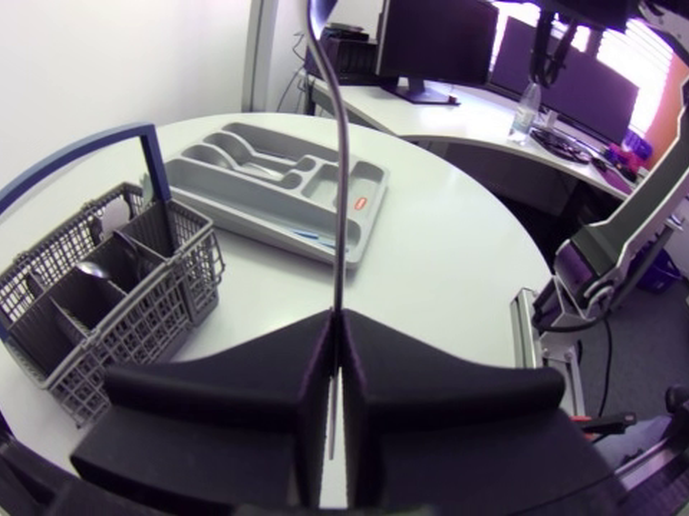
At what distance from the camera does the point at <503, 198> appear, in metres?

It's roughly 2.182 metres from the lens.

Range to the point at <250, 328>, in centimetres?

About 34.7 centimetres.

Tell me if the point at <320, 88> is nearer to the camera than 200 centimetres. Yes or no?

Yes

